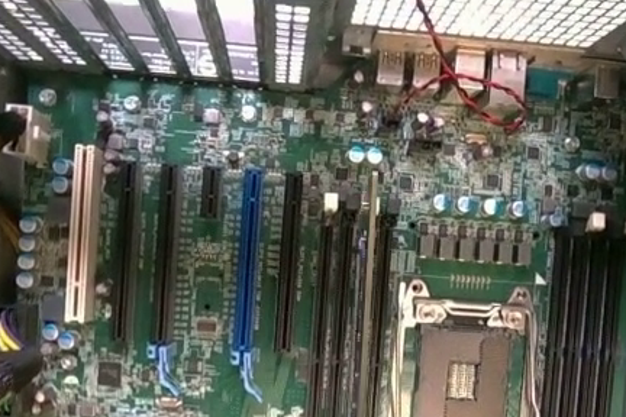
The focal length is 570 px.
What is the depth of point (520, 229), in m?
0.300
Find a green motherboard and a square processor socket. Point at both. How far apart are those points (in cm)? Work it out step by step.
Green motherboard: at (174, 406), depth ≈ 29.3 cm
Square processor socket: at (461, 391), depth ≈ 30.0 cm
Offset across the image ≈ 14.9 cm
Depth offset = 30.0 - 29.3 = 0.7 cm
Straight-line distance = sqrt(offset across the image^2 + depth offset^2) = sqrt(14.9^2 + 0.7^2) = 14.9 cm
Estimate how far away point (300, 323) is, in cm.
29.5
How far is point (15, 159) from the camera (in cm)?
28.0
